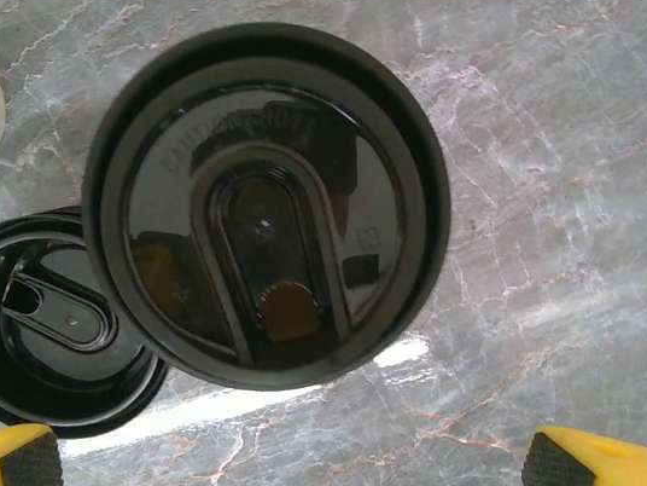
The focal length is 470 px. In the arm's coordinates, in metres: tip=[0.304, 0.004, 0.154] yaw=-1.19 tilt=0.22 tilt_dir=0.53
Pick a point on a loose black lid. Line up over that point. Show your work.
Loose black lid: pixel (45, 340)
Going straight down, the gripper lands at: (295, 381)
Offset right in the picture ~ -0.108 m
Offset up in the picture ~ -0.019 m, ignoring height (the point only appears above the landing spot because of the viewpoint)
Picture right, in the arm's axes = (cos(yaw), sin(yaw)) = (cos(-1.19), sin(-1.19)) = (0.372, -0.928)
Picture up, in the arm's axes = (-sin(yaw), cos(yaw)) = (0.928, 0.372)
Move = offset right * picture right + offset up * picture up = -0.108 * (0.372, -0.928) + (-0.019) * (0.928, 0.372) = (-0.058, 0.093) m
Goal = tip + move = (0.304, 0.004) + (-0.058, 0.093) = (0.246, 0.097) m
Distance to move = sqrt((-0.058)**2 + 0.093**2) = 0.110 m
Lined up before the move (within 0.02 m)? 0.110 >= 0.02, so no
